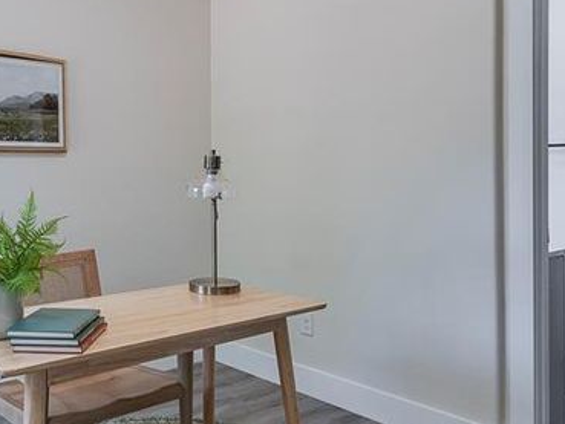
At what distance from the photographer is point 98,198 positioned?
331cm

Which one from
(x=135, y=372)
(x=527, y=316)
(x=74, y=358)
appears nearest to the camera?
(x=74, y=358)

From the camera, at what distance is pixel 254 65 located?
12.1ft

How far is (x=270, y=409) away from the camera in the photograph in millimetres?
3217

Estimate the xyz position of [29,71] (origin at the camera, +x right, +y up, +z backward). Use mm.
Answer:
(-1308, 729, -2922)

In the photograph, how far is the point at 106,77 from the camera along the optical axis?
331cm

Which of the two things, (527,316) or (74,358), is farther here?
(527,316)

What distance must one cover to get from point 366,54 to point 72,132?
159 cm

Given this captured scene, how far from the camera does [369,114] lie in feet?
10.4

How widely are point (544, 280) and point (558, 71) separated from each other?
2.25 m

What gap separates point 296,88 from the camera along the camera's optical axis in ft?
11.4

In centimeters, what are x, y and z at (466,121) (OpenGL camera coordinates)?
(77, 40, -284)

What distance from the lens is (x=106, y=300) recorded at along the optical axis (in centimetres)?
217

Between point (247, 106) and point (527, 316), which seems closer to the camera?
point (527, 316)

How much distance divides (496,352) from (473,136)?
3.01 feet

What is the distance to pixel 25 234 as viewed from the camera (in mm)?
1625

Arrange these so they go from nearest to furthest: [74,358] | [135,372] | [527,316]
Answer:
[74,358] < [135,372] < [527,316]

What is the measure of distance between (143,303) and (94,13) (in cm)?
189

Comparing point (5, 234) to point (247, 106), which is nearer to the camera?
point (5, 234)

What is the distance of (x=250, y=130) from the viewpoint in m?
3.74

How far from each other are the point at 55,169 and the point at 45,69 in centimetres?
53

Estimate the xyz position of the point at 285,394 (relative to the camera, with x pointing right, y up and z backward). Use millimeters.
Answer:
(-10, -613, -2148)

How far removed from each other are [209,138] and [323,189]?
0.96 metres
